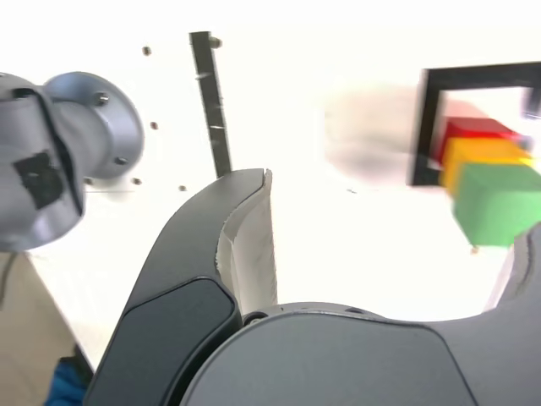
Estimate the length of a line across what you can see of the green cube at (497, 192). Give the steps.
Actual span ~ 5.2 cm
Endpoints: (497, 164), (497, 245)
Apparent span = 245 - 164 = 81 px
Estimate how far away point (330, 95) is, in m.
0.28
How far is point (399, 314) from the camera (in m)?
0.40
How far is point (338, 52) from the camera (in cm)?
26.6
